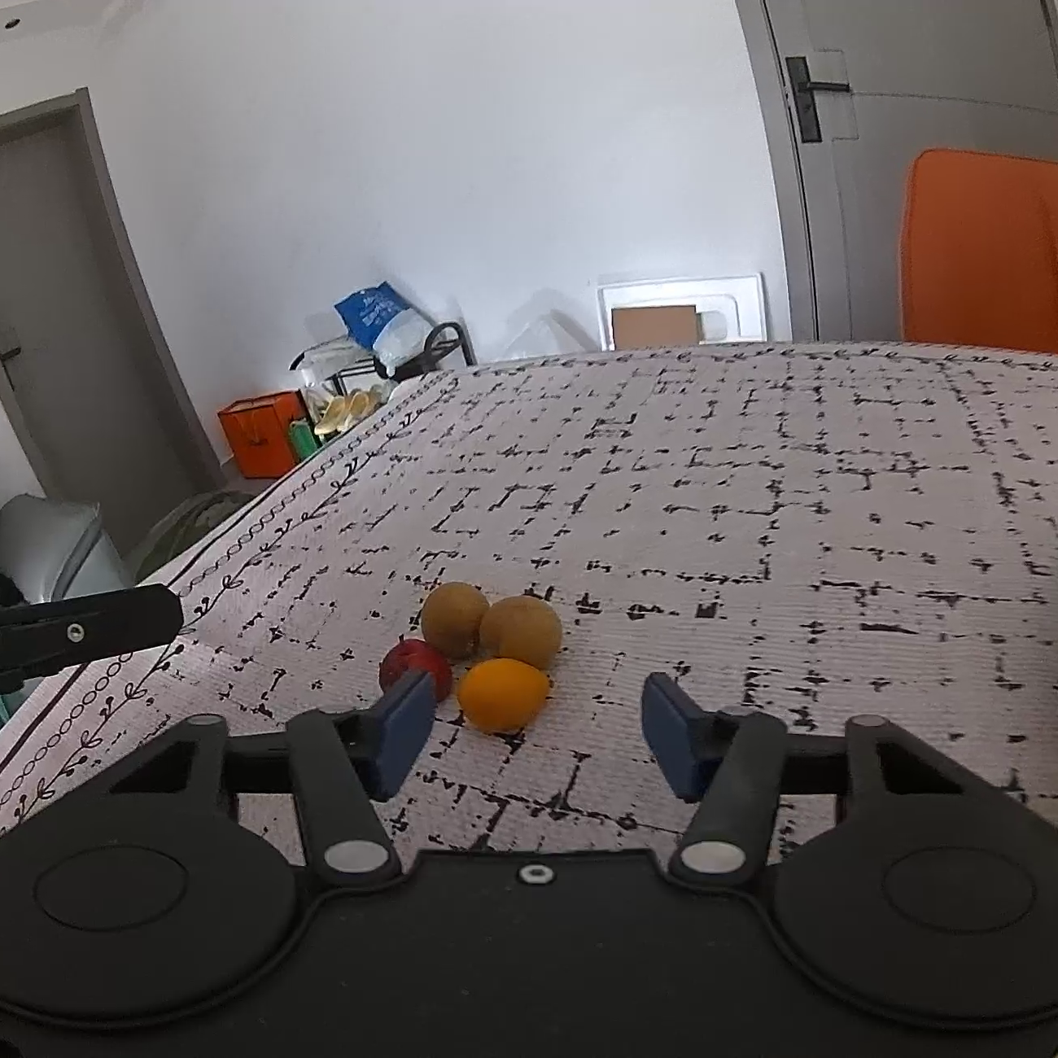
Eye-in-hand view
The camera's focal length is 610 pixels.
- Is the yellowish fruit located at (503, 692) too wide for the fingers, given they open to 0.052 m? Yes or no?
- No
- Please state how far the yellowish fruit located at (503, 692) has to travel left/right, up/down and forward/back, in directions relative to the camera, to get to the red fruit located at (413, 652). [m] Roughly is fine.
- 0.03 m left, then 0.01 m up, then 0.02 m forward
